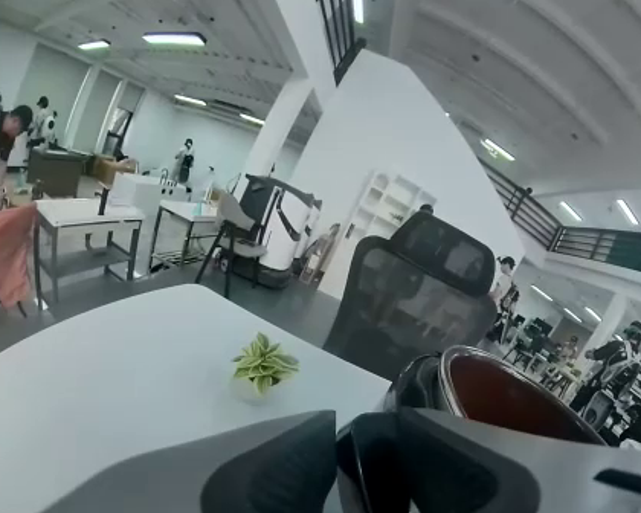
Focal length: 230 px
Who's farther from the camera here, the point at [290, 95] or the point at [441, 321]?

The point at [290, 95]

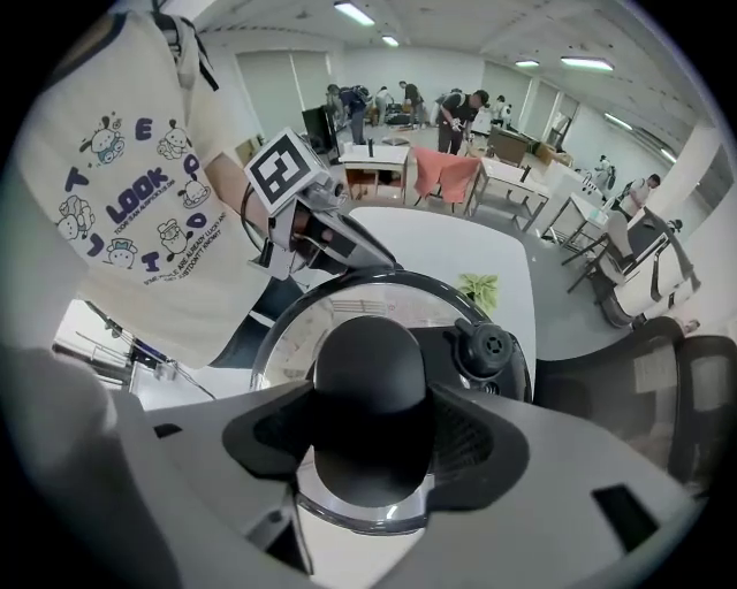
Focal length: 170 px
Who's farther from the camera here, the black knob at [369, 374] or the point at [381, 221]?

The point at [381, 221]

